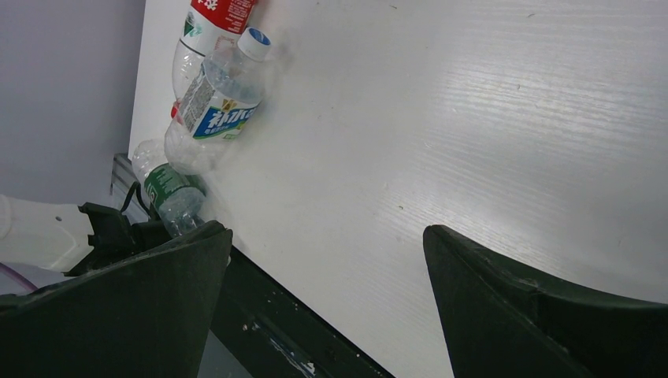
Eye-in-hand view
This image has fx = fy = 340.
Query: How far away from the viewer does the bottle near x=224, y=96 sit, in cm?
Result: about 35.2 cm
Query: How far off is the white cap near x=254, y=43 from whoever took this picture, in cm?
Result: about 33.7 cm
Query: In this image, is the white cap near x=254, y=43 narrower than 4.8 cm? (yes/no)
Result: yes
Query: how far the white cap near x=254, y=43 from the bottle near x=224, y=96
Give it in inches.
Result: about 2.4 in
